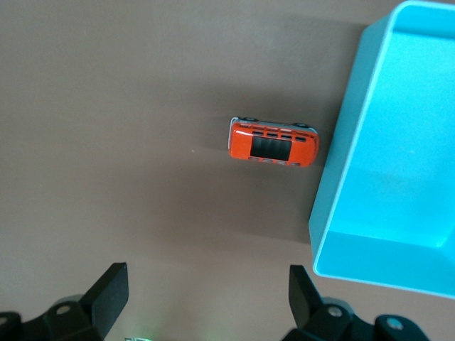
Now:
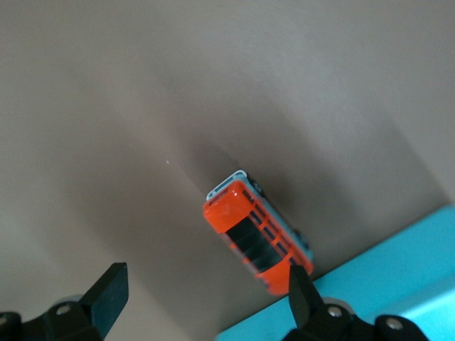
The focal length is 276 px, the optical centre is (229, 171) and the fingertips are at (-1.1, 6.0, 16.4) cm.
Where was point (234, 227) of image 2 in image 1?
[251, 148]
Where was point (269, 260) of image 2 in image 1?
[284, 149]
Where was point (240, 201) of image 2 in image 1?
[242, 132]
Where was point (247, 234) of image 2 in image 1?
[259, 145]
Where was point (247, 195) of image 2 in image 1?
[244, 126]
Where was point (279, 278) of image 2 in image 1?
[299, 154]
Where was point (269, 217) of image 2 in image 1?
[267, 127]
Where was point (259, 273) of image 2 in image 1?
[287, 161]
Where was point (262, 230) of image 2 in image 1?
[266, 136]
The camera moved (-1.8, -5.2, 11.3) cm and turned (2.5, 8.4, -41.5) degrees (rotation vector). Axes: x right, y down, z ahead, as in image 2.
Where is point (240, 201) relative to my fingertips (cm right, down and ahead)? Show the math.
In image 1: (242, 132)
Lens distortion: small
With the camera's turn undone = (242, 132) rotated by (-2.5, -8.4, 41.5) degrees = (223, 148)
Disparity in y = 148 - 201 = -53 px
Pixels from centre = 148 - 171 = -23 px
Depth = (focal length × move down - pixels from centre × move ahead) / disparity = (276 × (-5.2) - (-23) × 11.3) / (-53) = (-1435.2 - (-259.9)) / (-53) = -1175.3 / (-53) = 22.2 cm
Right of the camera = (x - centre x) × depth / focal length = (240 - 229) × 22.2 / 276 = 0.9 cm
Down from the camera = (y - centre y) × depth / focal length = (201 - 171) × 22.2 / 276 = 2.4 cm
From the fingertips = (right, down, depth) - fingertips = (0.9, 2.4, 22.2) - (-1.1, 6.0, 16.4) = (2.0, -3.6, 5.8) cm
Between the fingers? no
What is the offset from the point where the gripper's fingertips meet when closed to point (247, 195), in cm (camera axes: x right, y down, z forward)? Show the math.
In image 1: (244, 126)
Lens distortion: small
With the camera's turn undone = (244, 126) rotated by (-2.5, -8.4, 41.5) degrees = (229, 145)
Disparity in y = 145 - 195 = -50 px
Pixels from centre = 145 - 171 = -26 px
Depth = (focal length × move down - pixels from centre × move ahead) / disparity = (276 × (-5.2) - (-26) × 11.3) / (-50) = (-1435.2 - (-293.8)) / (-50) = -1141.4 / (-50) = 22.8 cm
Right of the camera = (x - centre x) × depth / focal length = (247 - 229) × 22.8 / 276 = 1.5 cm
Down from the camera = (y - centre y) × depth / focal length = (195 - 171) × 22.8 / 276 = 2.0 cm
From the fingertips = (right, down, depth) - fingertips = (1.5, 2.0, 22.8) - (-1.1, 6.0, 16.4) = (2.6, -4.0, 6.4) cm
Between the fingers? no
